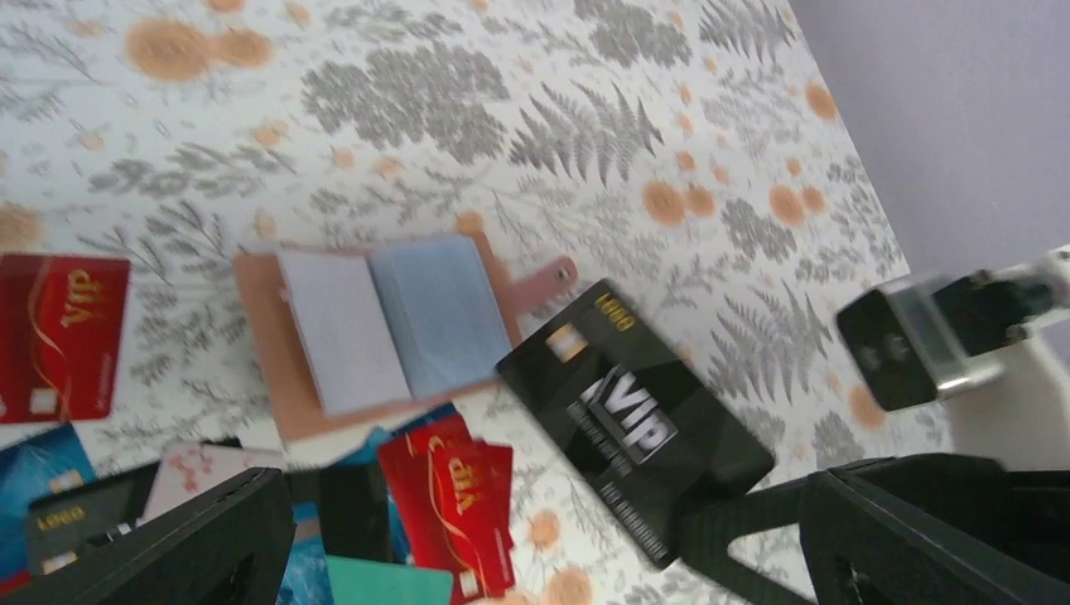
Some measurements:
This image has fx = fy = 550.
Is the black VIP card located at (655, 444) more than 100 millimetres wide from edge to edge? nope
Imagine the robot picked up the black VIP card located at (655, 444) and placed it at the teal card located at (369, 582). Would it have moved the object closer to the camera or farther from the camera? farther
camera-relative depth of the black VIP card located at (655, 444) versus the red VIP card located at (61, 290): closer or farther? closer
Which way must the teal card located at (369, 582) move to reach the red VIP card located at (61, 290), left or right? left
